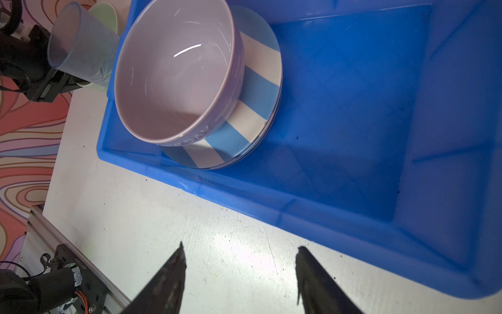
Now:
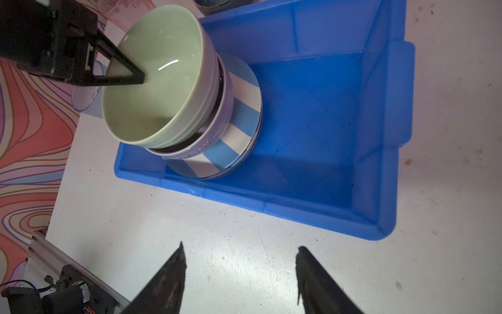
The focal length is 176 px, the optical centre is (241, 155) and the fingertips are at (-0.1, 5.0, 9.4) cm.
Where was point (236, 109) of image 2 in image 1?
[248, 82]
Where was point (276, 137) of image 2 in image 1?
[296, 120]
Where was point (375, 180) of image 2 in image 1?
[466, 198]
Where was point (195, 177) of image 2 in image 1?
[195, 167]
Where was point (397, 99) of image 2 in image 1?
out of view
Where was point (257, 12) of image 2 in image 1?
out of view
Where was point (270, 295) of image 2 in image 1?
[276, 312]
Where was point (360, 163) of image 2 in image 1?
[418, 165]
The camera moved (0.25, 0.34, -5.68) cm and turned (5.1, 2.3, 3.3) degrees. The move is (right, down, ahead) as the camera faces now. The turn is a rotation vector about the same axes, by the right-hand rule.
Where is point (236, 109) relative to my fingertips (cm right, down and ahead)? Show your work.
Same point in image 1: (248, 82)
Lens distortion: small
Corrected for the turn = (248, 82) rotated by (-5.1, -2.3, -3.3) degrees = (237, 100)
Shift in y = 100 − 109 = -9 px, too small to triangulate
Depth by eye ≈ 27.5 cm
Right of the camera ≈ -0.7 cm
Down from the camera ≈ -6.7 cm
From the fingertips = (right, down, depth) − fingertips = (-0.7, -6.7, 27.5) − (-0.1, 5.0, 9.4) = (-0.6, -11.7, 18.1) cm
Between the fingers? no
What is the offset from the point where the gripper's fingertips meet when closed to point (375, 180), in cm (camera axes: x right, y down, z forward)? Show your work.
Same point in image 1: (466, 198)
Lens distortion: small
Corrected for the turn = (466, 198) rotated by (-5.1, -2.3, -3.3) degrees = (455, 200)
Shift in x = 455 − 375 = 80 px
Pixels from centre = 455 − 241 = 214 px
Depth = (focal length × move right − pixels from centre × move ahead) / shift = (176 × 0.25 − 214 × (-5.68)) / 80 = (44 − (-1215.52)) / 80 = 1259.52 / 80 = 15.7 cm
Right of the camera ≈ 12.0 cm
Down from the camera ≈ 2.1 cm
From the fingertips = (right, down, depth) − fingertips = (12.0, 2.1, 15.7) − (-0.1, 5.0, 9.4) = (12.1, -2.9, 6.3) cm
Between the fingers? no
